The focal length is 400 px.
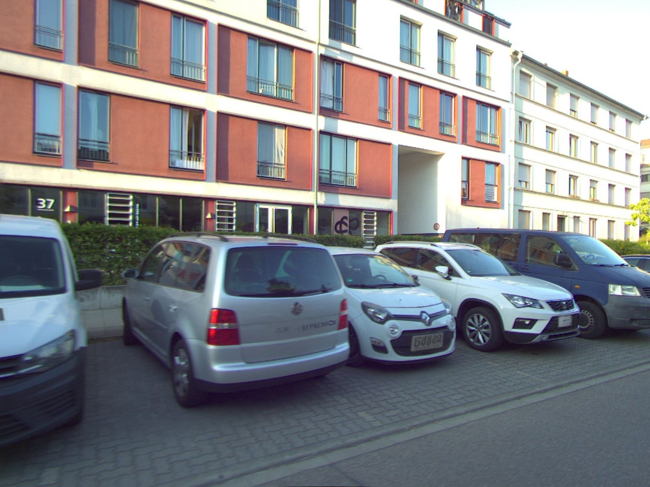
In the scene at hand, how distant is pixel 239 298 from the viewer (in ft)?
11.5

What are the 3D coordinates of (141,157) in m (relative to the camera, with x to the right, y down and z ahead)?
(-6.93, -3.13, 15.24)

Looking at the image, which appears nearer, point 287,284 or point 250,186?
point 287,284

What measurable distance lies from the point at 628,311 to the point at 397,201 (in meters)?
19.4

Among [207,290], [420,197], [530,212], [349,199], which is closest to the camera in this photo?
[207,290]

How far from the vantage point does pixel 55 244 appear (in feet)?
13.2

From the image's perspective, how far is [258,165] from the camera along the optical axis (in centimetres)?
1769

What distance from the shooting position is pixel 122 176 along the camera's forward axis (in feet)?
48.9

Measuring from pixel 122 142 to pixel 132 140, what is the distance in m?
0.32

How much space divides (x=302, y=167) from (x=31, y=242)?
47.4ft

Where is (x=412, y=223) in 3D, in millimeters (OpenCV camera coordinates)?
(5437, -1180, 24884)

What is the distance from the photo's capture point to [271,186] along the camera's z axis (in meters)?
17.8

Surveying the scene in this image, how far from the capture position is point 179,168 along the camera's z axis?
1591 centimetres

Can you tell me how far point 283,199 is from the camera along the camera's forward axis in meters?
18.2

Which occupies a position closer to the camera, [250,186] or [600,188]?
[250,186]

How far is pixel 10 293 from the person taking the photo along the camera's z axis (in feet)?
10.6

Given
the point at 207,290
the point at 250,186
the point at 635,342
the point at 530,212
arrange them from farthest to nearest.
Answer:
the point at 530,212
the point at 250,186
the point at 635,342
the point at 207,290

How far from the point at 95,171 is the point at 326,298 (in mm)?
13629

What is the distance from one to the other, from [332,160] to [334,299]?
16069 millimetres

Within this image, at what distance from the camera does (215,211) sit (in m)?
19.2

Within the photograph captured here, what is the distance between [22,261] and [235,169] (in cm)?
1277

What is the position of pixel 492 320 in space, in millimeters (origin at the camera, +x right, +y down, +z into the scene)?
(2532, 1115, 5982)

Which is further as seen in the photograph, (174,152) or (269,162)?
(269,162)
